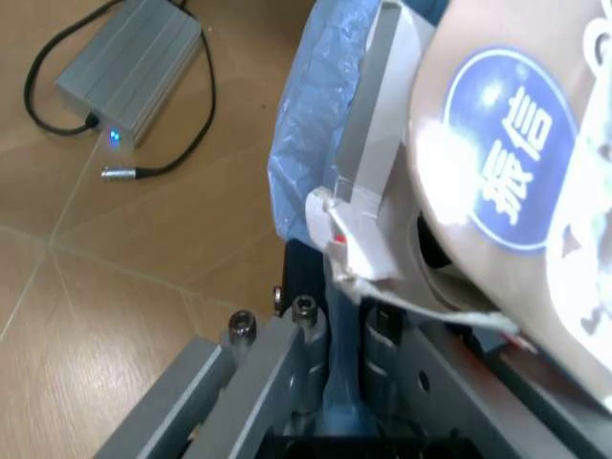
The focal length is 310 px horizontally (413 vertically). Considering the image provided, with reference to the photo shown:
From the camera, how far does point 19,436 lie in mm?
390

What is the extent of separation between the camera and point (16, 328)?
0.424 m

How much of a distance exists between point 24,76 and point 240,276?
461mm

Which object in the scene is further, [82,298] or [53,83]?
[53,83]

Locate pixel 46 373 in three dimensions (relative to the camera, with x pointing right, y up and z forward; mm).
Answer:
(-349, -144, 418)

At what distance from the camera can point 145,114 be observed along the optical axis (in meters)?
0.554

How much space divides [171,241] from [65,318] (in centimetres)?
16.7

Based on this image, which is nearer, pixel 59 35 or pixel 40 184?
pixel 40 184

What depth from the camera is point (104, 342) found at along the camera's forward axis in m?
0.450

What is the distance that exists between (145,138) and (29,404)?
1.147 feet

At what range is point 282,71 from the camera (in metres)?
0.737

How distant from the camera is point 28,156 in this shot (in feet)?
1.640

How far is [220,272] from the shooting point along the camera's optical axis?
0.536 m

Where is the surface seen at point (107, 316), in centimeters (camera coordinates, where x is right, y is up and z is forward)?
(-29.4, -9.5, 46.2)

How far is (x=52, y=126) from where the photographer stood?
510mm

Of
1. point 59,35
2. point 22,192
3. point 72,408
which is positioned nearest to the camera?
point 72,408

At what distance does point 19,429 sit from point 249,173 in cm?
43.6

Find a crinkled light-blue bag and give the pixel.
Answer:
(309,163)
